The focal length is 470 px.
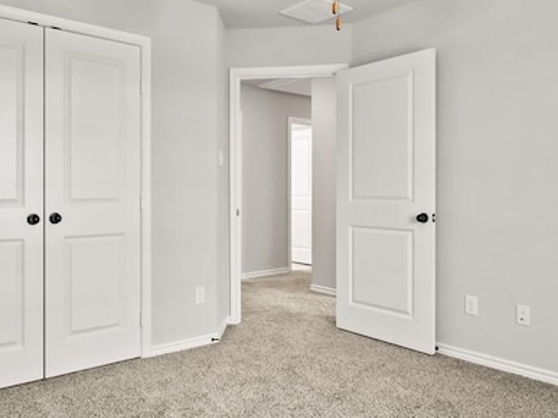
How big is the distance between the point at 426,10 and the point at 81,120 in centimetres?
245

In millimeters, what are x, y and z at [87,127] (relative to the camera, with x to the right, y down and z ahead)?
(-1164, -494, 2756)

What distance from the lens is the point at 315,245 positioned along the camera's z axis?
532cm

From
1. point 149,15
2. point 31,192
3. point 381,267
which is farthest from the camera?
point 381,267

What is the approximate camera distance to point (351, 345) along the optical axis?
11.3 ft

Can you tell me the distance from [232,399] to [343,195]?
189 centimetres

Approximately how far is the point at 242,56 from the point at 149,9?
1.01 metres

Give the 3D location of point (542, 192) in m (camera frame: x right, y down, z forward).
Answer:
(1.50, -0.10, 2.94)

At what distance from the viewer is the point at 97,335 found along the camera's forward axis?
9.30 feet

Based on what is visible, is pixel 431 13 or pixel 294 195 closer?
pixel 431 13

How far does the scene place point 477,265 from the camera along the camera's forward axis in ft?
10.6

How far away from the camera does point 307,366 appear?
2.98 metres

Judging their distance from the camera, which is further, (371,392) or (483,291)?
(483,291)

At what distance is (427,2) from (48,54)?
254cm

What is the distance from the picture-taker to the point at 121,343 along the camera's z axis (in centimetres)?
294

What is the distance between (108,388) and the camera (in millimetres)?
2530

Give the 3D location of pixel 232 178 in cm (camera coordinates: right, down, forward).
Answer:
(-39, -25, 386)

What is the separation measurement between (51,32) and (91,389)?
2.03m

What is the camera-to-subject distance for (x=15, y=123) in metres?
2.47

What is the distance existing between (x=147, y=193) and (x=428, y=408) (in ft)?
6.59

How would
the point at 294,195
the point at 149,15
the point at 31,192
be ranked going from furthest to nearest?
the point at 294,195
the point at 149,15
the point at 31,192

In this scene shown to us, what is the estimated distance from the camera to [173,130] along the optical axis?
3176 millimetres
